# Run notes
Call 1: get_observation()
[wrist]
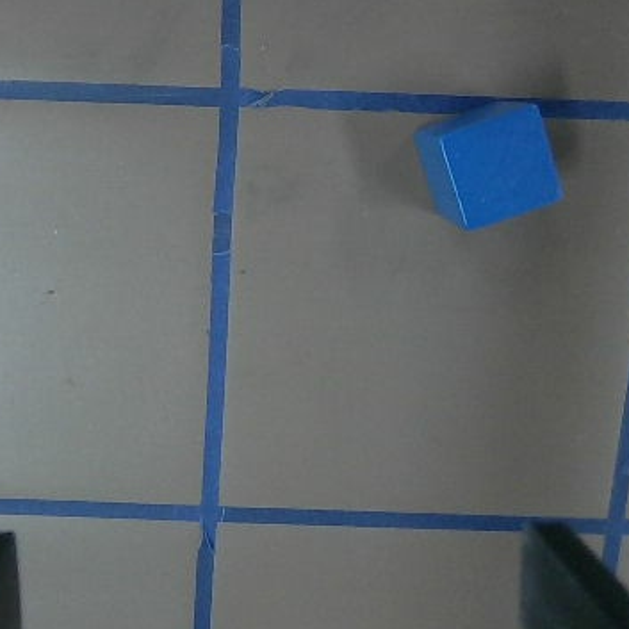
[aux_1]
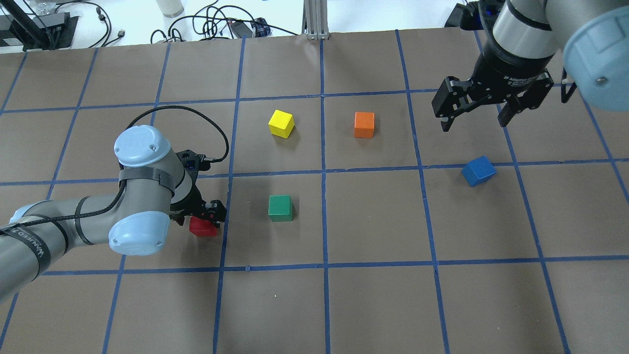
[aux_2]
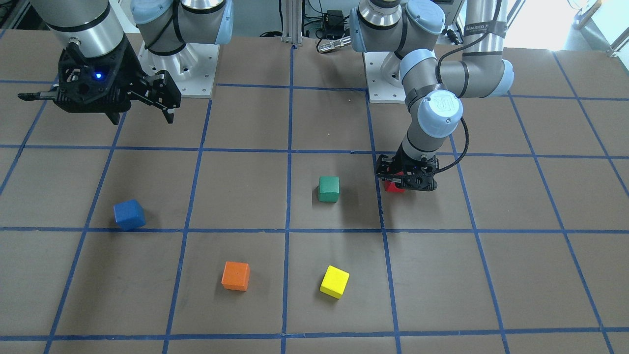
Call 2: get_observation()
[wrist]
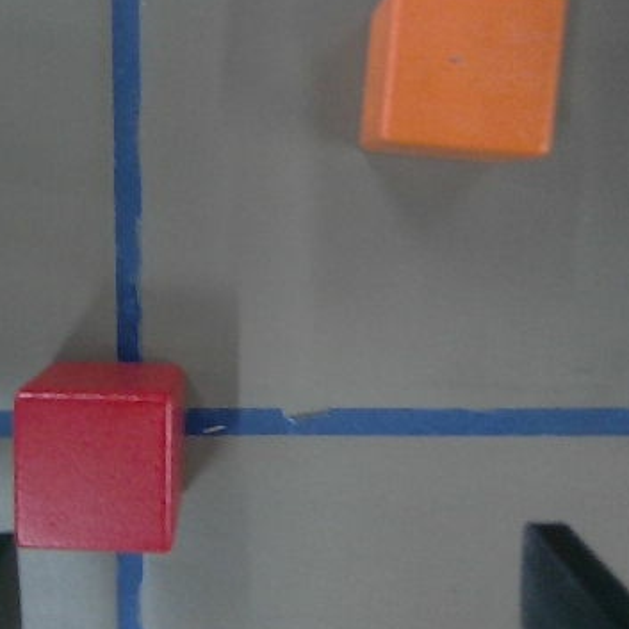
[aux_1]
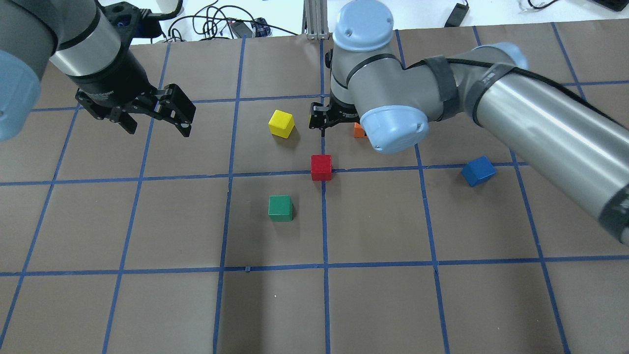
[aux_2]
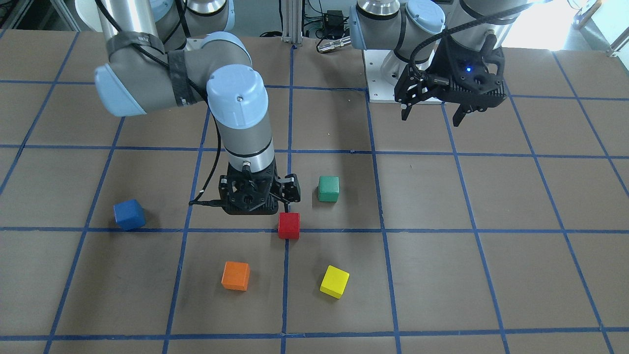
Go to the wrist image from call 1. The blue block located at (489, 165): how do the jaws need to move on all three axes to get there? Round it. right by 5 inches / up by 3 inches / forward by 10 inches
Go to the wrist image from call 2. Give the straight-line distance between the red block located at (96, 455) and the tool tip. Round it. 4 inches
